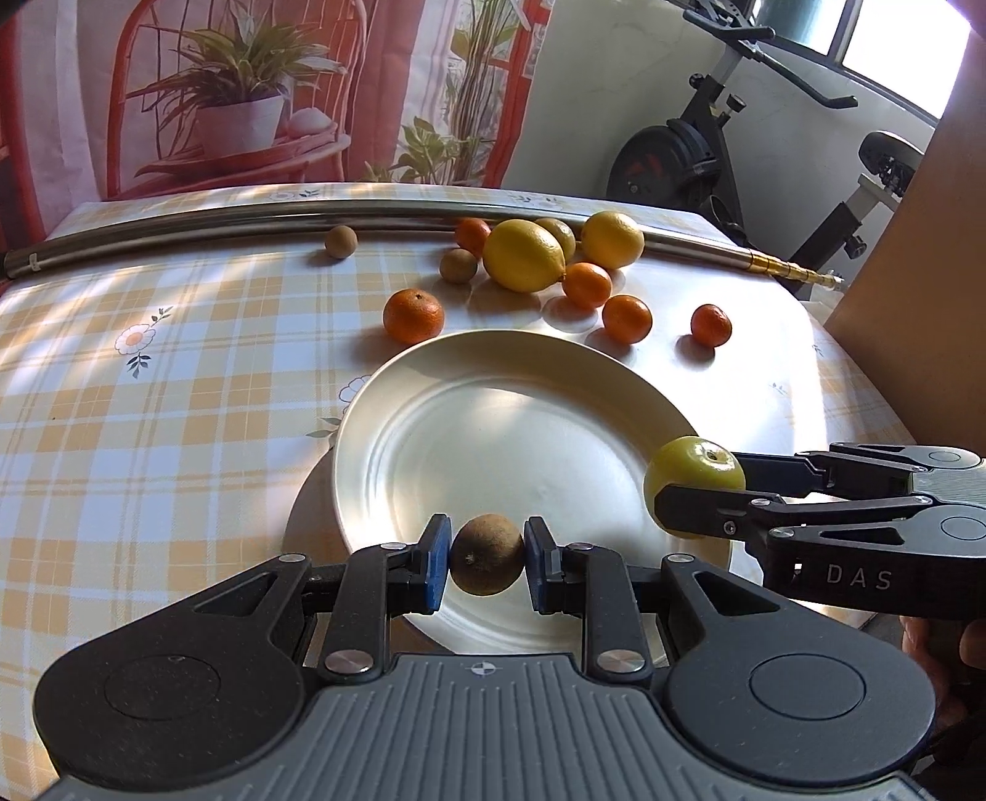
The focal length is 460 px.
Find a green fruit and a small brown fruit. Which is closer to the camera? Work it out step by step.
Green fruit: pixel (694, 472), depth ≈ 17.7 cm
Small brown fruit: pixel (487, 553), depth ≈ 13.3 cm
Depths: 13.3 < 17.7
Answer: small brown fruit
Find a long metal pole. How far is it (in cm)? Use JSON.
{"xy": [185, 222], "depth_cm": 30.4}
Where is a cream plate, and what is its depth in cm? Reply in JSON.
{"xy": [493, 431], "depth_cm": 24.7}
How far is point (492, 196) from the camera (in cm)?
48.9
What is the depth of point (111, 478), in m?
0.177
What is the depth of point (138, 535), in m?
0.165
